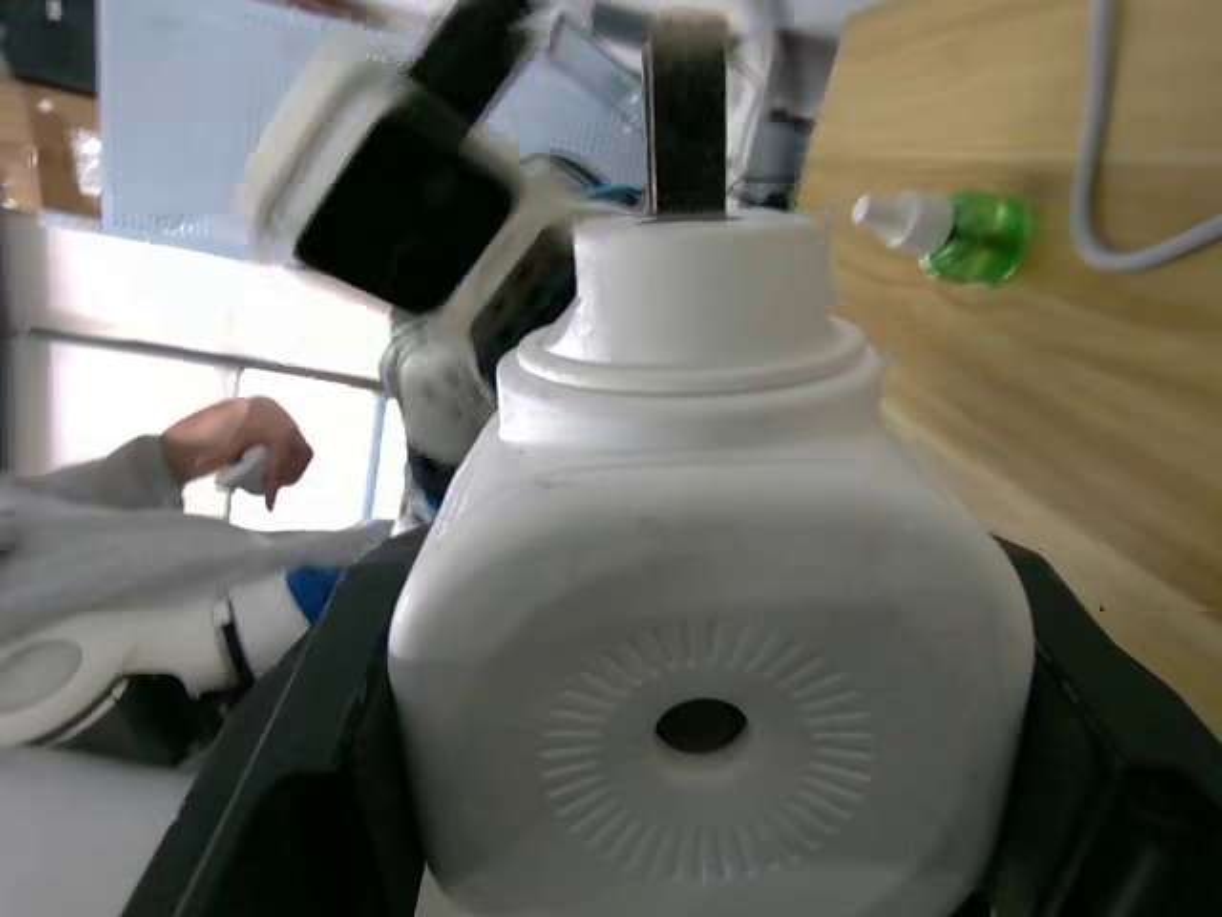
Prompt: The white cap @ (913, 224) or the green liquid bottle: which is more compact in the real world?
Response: the white cap

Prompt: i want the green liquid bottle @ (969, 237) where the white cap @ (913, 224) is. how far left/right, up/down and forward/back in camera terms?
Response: left 0.027 m; up 0.005 m; back 0.002 m

